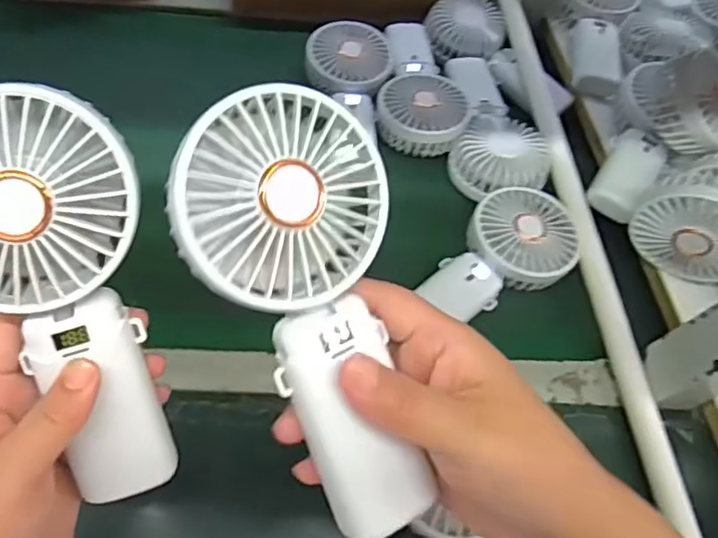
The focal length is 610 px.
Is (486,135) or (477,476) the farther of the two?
(486,135)

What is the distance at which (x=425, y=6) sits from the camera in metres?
0.683

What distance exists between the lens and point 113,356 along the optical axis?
0.826ft

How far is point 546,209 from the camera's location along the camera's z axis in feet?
1.825

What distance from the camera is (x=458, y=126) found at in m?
0.586

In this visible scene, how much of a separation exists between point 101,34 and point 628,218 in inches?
23.01

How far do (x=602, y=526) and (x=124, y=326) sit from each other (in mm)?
199

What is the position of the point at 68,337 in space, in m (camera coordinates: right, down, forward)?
(-0.122, 0.029, 0.246)

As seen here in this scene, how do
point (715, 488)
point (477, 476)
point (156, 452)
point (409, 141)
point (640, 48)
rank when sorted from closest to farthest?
point (477, 476), point (156, 452), point (715, 488), point (409, 141), point (640, 48)

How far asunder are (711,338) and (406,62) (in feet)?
1.188

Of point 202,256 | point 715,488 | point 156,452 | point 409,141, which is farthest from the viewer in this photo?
point 409,141

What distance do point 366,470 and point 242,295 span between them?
8.6cm

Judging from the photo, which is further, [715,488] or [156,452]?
[715,488]

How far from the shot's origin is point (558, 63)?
691 mm

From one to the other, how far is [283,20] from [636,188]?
1.281 feet

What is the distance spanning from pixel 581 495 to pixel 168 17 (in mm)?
633

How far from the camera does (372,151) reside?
0.253 meters

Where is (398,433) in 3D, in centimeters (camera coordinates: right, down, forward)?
(1.3, 6.0, 24.5)

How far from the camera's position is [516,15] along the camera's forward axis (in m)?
0.663

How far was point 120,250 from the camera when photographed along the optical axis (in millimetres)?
231

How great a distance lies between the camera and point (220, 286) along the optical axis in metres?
0.224

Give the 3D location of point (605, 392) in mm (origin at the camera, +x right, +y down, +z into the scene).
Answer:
(183, 90, 518)
